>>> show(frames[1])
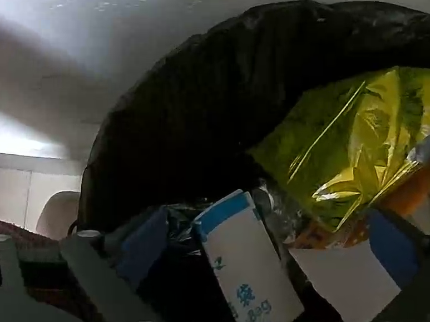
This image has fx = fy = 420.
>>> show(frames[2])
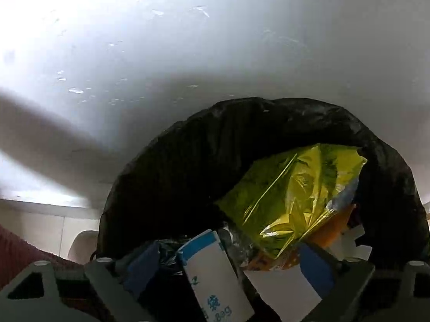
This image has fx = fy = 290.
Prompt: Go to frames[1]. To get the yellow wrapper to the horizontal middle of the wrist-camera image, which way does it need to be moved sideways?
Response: left

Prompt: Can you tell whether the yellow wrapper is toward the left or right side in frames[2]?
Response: right

